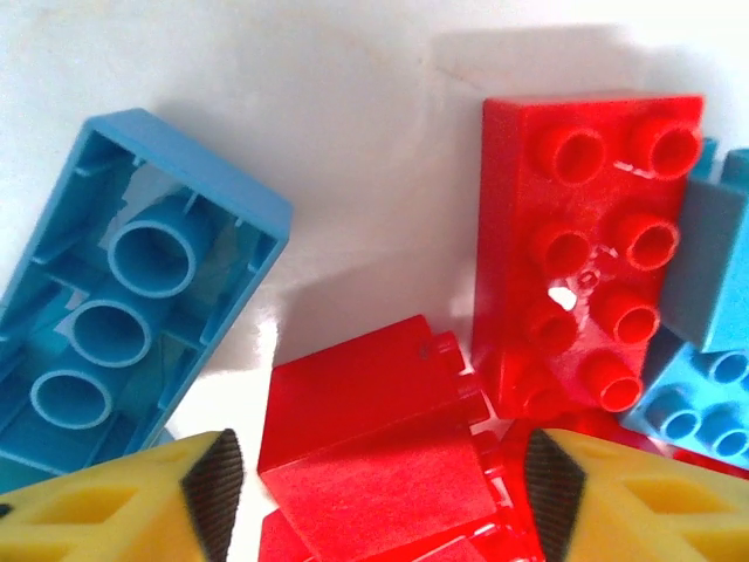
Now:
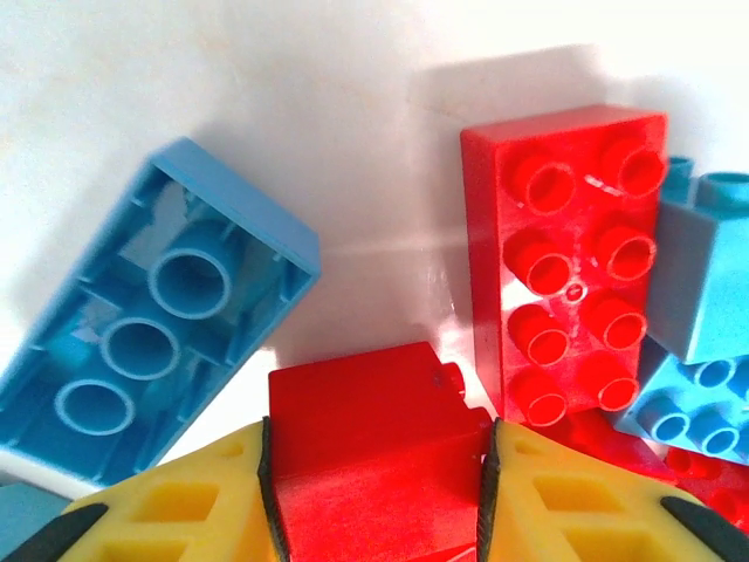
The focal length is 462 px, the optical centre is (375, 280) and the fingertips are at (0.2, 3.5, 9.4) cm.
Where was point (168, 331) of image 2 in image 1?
[137, 313]
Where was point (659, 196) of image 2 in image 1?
[687, 179]
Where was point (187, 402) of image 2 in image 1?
[169, 388]
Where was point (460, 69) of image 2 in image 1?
[477, 32]
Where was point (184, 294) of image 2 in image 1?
[150, 272]
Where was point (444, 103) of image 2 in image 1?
[458, 67]
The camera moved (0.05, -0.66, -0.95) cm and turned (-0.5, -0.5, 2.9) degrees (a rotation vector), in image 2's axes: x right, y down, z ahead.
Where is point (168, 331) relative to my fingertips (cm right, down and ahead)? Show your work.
Match in image 1: (137, 313)
Lens distortion: small
Corrected for the turn = (137, 313) rotated by (0.5, 0.5, -2.9) degrees = (144, 321)
Parallax in x = 144 − 168 = -24 px
Pixels from centre = 144 − 375 = -231 px
Depth = (focal length × move right − pixels from centre × move ahead) ÷ parallax = (462 × 0.05 − (-231) × (-0.95)) ÷ (-24) = (23.1 − 219.45) ÷ (-24) = -196.35 ÷ (-24) = 8.2 cm
Right of the camera = (x − centre x) × depth ÷ focal length = (168 − 375) × 8.2 ÷ 462 = -3.7 cm
Down from the camera = (y − centre y) × depth ÷ focal length = (331 − 280) × 8.2 ÷ 462 = 0.9 cm
From the fingertips = (right, down, depth) − fingertips = (-3.7, 0.9, 8.2) − (0.2, 3.5, 9.4) = (-3.9, -2.6, -1.2) cm
Is that point where the fingertips would close? no
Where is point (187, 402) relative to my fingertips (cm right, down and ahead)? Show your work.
Match in image 1: (169, 388)
Lens distortion: small
Corrected for the turn = (169, 388) rotated by (0.5, 0.5, -2.9) degrees = (180, 393)
Parallax in y = 393 − 402 = -9 px, too small to triangulate
Depth by eye ≈ 9.0 cm
Right of the camera = (x − centre x) × depth ÷ focal length = (187 − 375) × 9.0 ÷ 462 = -3.7 cm
Down from the camera = (y − centre y) × depth ÷ focal length = (402 − 280) × 9.0 ÷ 462 = 2.4 cm
From the fingertips = (right, down, depth) − fingertips = (-3.7, 2.4, 9.0) − (0.2, 3.5, 9.4) = (-3.9, -1.1, -0.4) cm
Is that point where the fingertips would close? maybe
